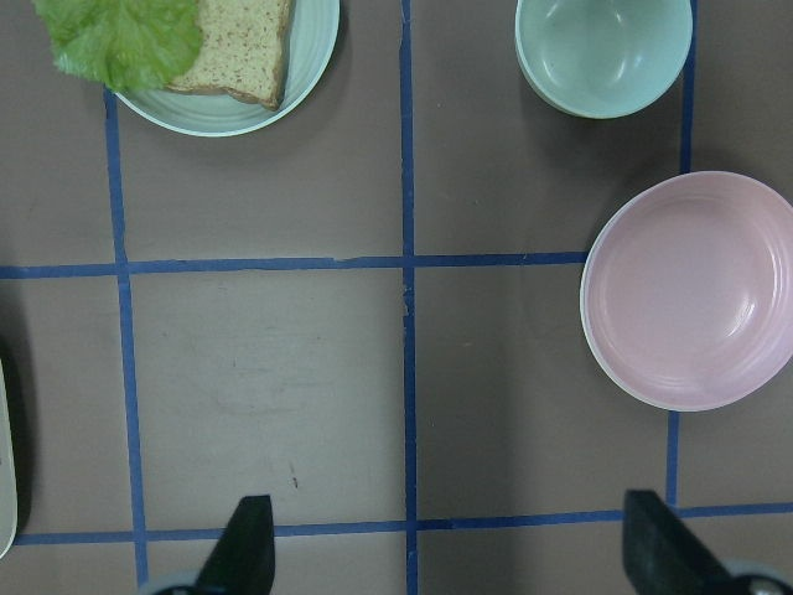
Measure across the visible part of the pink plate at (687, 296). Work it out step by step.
True size ≈ 19.9 cm
Opposite edges: (686, 175), (686, 409)
Size in pixels = 409 - 175 = 234 px
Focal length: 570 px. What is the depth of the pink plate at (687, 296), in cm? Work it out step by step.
Depth = focal length · true size / size in pixels = 570 · 19.9 / 234 = 48.5 cm
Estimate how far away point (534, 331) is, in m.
0.51
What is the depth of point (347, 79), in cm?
47.7
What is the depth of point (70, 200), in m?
0.48
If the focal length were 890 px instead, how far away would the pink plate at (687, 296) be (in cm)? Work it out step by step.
Depth = focal length · true size / size in pixels = 890 · 19.9 / 234 = 75.7 cm
